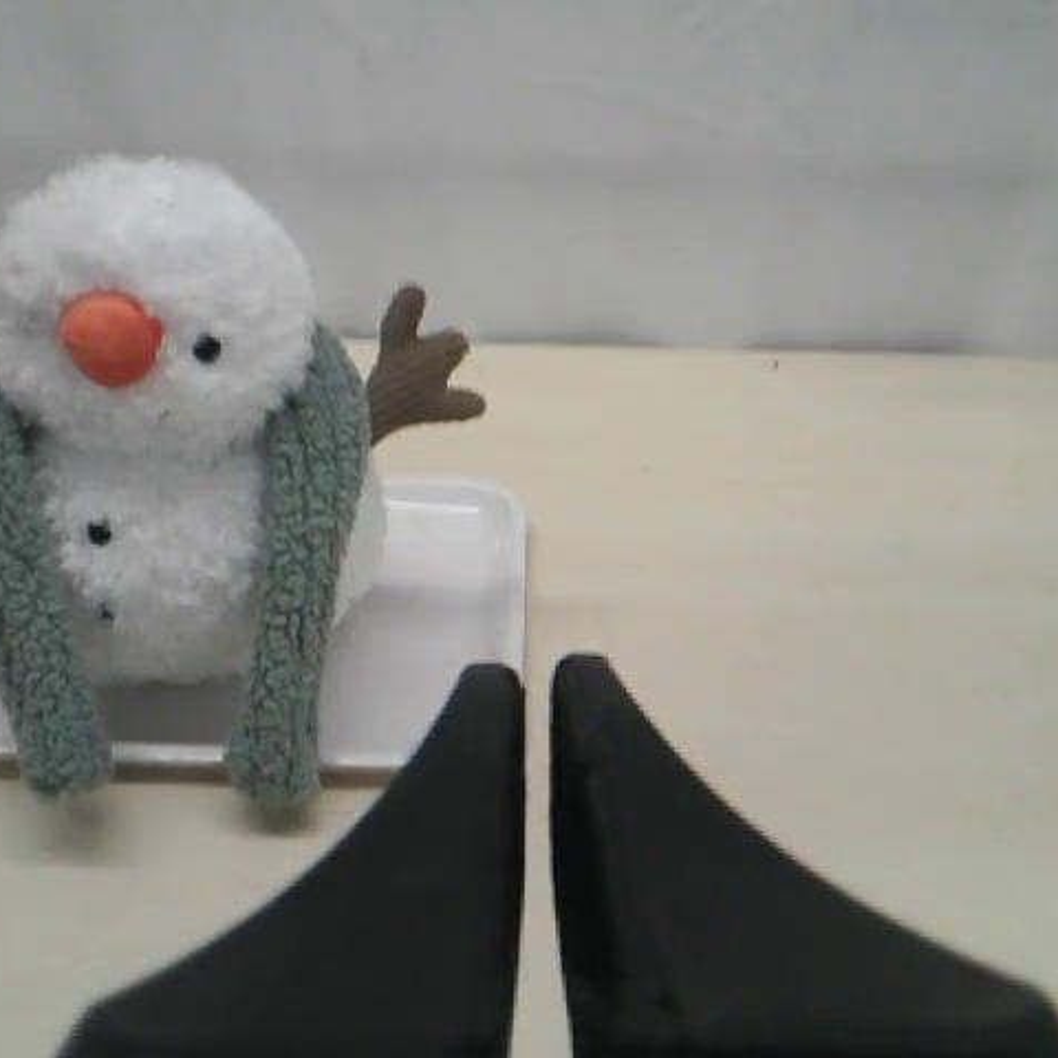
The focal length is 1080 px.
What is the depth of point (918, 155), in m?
0.642
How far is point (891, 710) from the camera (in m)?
0.416
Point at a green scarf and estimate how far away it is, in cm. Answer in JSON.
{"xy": [303, 554], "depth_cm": 34.6}
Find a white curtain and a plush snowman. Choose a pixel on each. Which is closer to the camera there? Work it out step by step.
White curtain: pixel (673, 155), depth ≈ 64.8 cm
Plush snowman: pixel (168, 519), depth ≈ 35.1 cm
Comparison: 35.1 < 64.8
Closer: plush snowman
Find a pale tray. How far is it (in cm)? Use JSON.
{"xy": [448, 578], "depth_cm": 48.0}
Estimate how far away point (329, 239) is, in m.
0.685
